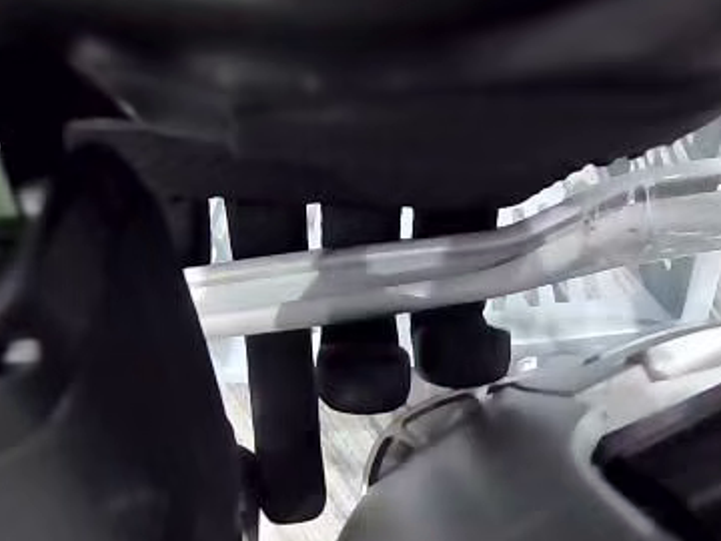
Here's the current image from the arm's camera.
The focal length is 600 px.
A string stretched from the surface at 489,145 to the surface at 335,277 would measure four centimetres.
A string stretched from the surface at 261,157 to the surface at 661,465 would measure six centimetres.
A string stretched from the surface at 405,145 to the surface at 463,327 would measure six centimetres.
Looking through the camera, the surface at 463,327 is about eleven centimetres away.
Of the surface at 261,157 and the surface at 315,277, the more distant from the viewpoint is the surface at 315,277.
